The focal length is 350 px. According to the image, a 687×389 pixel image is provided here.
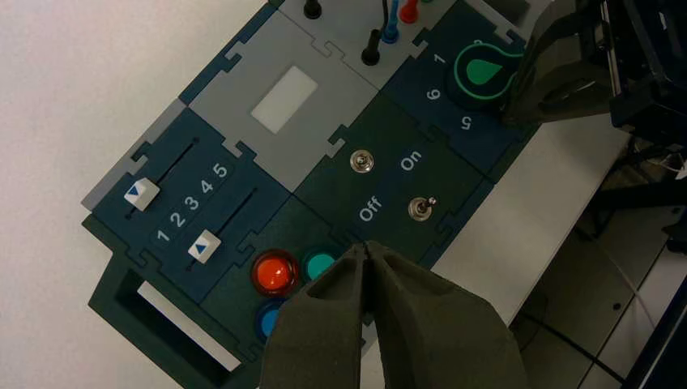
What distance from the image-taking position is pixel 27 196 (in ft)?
1.08

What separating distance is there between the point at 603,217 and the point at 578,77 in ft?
1.53

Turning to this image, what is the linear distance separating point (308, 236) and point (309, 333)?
177mm

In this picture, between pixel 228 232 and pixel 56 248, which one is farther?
pixel 56 248

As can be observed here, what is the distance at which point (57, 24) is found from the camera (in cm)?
34.4

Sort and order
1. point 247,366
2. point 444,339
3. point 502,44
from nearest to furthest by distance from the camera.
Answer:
1. point 444,339
2. point 247,366
3. point 502,44

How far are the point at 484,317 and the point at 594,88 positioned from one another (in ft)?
0.61

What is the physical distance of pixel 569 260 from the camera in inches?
21.35

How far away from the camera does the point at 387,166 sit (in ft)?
0.84

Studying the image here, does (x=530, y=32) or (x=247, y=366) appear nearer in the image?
(x=247, y=366)

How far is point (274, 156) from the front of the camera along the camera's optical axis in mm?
254

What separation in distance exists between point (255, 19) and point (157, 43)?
148mm

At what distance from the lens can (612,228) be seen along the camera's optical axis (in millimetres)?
518

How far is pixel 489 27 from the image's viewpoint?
269 mm

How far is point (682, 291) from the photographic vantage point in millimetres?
334

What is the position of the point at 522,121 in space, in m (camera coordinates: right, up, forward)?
(0.126, 0.052, 0.244)

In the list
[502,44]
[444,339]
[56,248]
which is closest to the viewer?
[444,339]

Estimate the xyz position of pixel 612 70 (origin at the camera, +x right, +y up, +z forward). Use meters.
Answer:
(0.122, 0.057, 0.157)

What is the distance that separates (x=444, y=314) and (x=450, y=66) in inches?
9.05

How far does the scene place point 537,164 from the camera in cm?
34.9

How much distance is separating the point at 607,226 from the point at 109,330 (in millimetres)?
656

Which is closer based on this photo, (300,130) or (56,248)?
(300,130)

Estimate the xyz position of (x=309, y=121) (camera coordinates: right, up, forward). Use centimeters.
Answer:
(-2.5, 5.5, 25.8)
